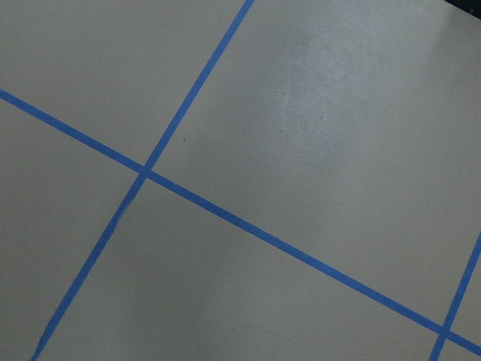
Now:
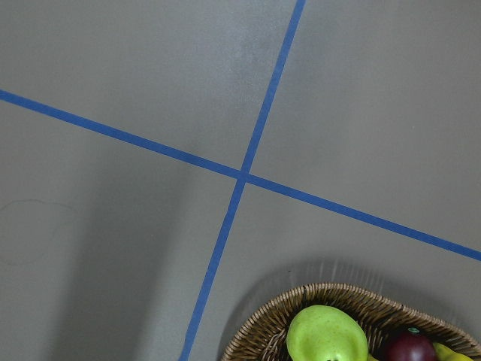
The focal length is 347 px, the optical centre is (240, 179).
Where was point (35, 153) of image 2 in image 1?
[264, 282]
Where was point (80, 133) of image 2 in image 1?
[304, 269]
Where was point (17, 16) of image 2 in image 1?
[262, 153]
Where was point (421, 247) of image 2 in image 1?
out of view
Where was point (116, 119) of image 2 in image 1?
[336, 260]
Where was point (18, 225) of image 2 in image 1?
[241, 348]
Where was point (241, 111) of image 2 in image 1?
[448, 269]
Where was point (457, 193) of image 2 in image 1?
out of view
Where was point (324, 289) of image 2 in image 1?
out of view
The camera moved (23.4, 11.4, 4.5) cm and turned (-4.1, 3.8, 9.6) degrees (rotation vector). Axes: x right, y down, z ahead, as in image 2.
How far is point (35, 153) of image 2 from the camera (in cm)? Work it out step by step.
Match in image 1: (264, 282)
Lens distortion: small
Without the rotation = (264, 282) rotated by (4.1, -3.8, -9.6) degrees = (255, 252)
Disparity in x = 255 - 35 = 220 px
Pixels from centre = 255 - 240 = 15 px
Depth = (focal length * move right - pixels from centre * move ahead) / disparity = (347 * 23.4 - 15 * 4.5) / 220 = (8119.8 - 67.5) / 220 = 8052.3 / 220 = 36.6 cm
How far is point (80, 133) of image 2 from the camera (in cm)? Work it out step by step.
Match in image 1: (304, 269)
Lens distortion: small
Without the rotation = (304, 269) rotated by (4.1, -3.8, -9.6) degrees = (291, 233)
Disparity in x = 291 - 80 = 211 px
Pixels from centre = 291 - 240 = 51 px
Depth = (focal length * move right - pixels from centre * move ahead) / disparity = (347 * 23.4 - 51 * 4.5) / 211 = (8119.8 - 229.5) / 211 = 7890.3 / 211 = 37.4 cm
